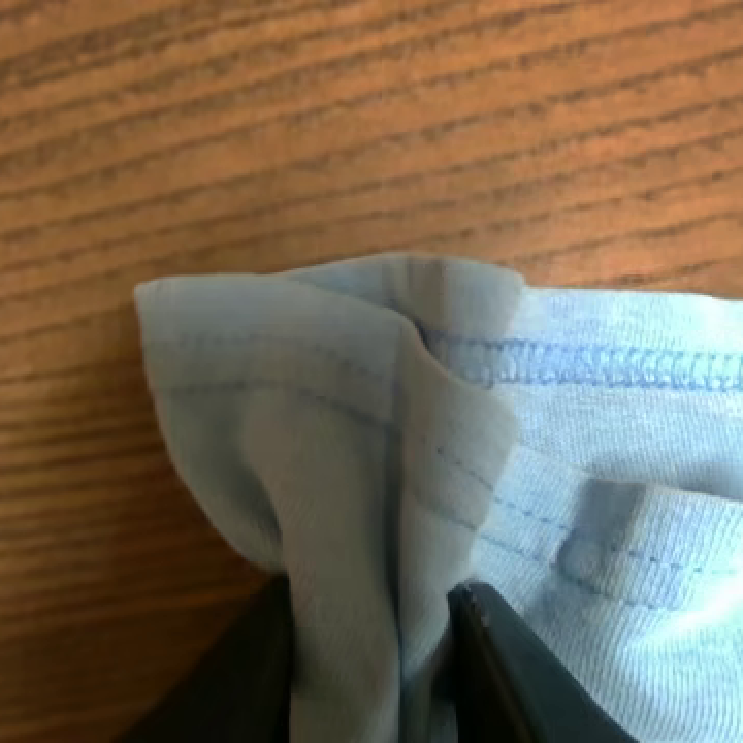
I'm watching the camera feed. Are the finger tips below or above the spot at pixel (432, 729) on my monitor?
Above.
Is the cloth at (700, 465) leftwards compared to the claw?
No.
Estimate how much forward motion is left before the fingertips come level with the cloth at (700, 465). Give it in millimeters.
13mm.
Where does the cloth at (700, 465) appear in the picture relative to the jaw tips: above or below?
Above.
